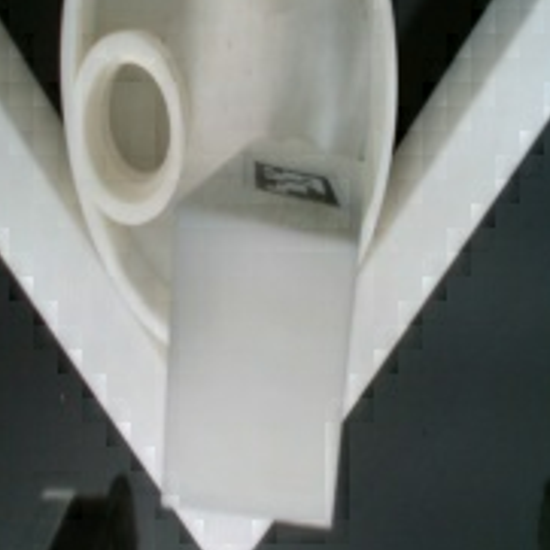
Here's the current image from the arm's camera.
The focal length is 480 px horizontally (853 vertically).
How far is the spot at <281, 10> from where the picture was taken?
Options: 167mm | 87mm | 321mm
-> 167mm
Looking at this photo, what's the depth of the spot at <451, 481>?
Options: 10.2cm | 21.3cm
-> 21.3cm
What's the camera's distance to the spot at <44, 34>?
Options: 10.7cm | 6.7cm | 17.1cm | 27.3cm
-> 17.1cm
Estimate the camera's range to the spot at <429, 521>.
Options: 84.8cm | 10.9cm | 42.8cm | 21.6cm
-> 21.6cm
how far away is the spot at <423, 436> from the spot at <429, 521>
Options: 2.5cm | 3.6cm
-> 2.5cm
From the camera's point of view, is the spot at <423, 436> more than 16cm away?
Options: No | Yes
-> Yes
